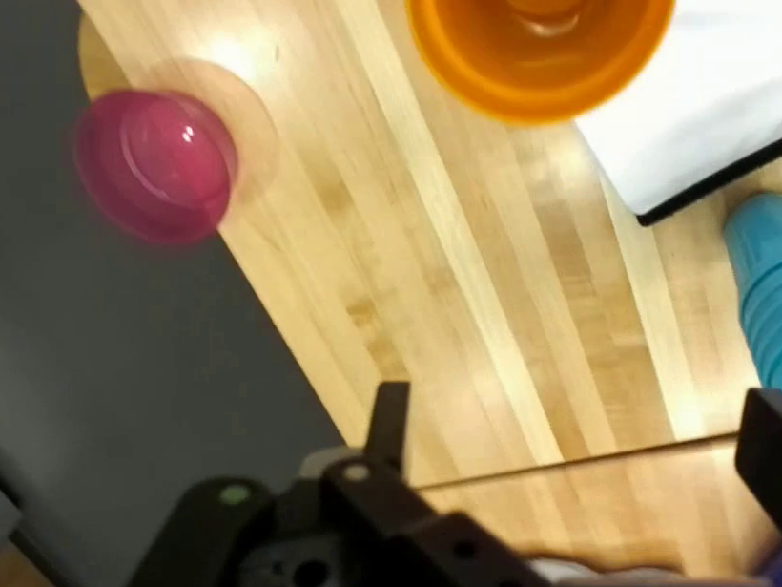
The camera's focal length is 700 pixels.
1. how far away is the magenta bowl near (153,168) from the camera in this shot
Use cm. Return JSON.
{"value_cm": 54.3}
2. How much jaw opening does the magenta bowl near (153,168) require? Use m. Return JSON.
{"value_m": 0.114}
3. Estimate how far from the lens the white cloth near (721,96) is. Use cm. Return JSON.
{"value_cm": 46.2}
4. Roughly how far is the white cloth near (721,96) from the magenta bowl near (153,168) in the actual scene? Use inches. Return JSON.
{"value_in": 16.5}
